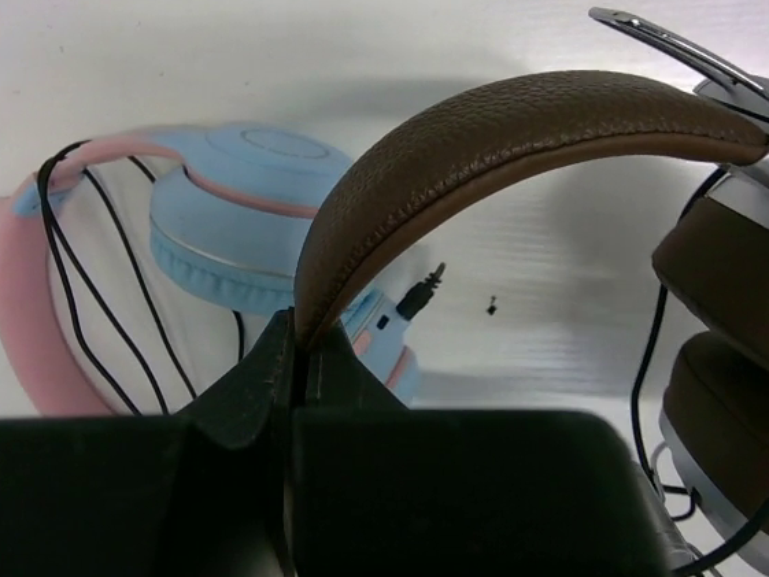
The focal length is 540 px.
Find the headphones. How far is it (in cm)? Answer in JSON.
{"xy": [237, 204], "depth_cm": 17.3}
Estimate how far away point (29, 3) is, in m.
0.242
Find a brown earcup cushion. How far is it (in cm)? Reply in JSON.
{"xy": [716, 399], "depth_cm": 14.5}
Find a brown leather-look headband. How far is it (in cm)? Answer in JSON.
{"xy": [499, 133], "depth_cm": 10.0}
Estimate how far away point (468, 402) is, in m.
0.256
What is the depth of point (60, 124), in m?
0.256
